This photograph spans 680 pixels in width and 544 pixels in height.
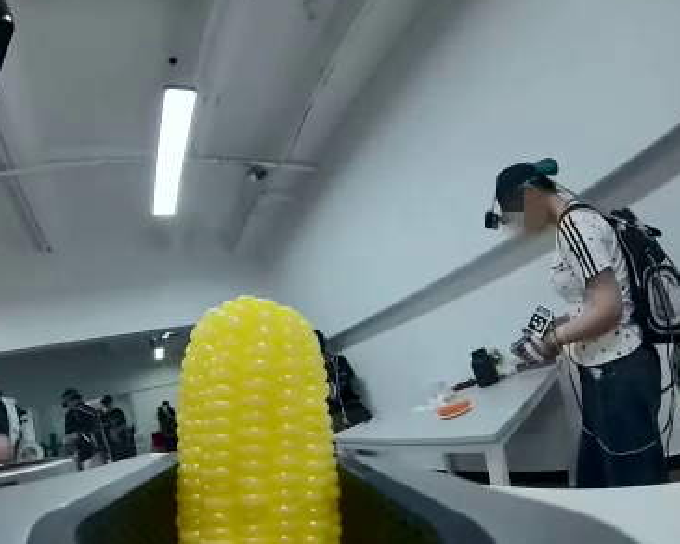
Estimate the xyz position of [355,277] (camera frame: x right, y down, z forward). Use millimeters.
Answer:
(149, 50, 2676)

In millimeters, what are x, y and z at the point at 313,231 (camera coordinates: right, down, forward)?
(-284, -450, 3103)

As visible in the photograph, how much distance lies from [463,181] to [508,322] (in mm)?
927

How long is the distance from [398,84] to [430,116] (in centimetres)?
41.7

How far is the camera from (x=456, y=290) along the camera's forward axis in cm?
203.8

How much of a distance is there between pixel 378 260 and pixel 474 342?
99.5 centimetres

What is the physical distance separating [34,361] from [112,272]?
3.175 meters

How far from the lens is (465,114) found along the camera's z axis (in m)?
1.770

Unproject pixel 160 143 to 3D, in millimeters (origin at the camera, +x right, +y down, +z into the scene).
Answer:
(-1182, -949, 1640)

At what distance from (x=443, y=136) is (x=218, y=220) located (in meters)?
2.770

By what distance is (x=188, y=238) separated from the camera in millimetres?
3460

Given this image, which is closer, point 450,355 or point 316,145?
point 450,355

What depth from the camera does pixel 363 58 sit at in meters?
2.076

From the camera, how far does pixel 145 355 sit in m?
4.632

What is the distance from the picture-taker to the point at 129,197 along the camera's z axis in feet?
8.261

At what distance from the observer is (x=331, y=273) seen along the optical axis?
2.938 meters

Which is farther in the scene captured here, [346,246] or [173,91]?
[346,246]

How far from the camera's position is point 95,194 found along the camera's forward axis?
2.232 metres

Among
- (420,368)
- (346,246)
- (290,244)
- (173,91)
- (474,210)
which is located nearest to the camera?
(173,91)

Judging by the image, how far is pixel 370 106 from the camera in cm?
233.6

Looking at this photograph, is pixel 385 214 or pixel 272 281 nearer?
pixel 385 214

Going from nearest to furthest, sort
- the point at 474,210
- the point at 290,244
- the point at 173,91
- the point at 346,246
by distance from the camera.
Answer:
the point at 173,91, the point at 474,210, the point at 346,246, the point at 290,244

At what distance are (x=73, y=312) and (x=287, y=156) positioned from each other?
2.928 metres
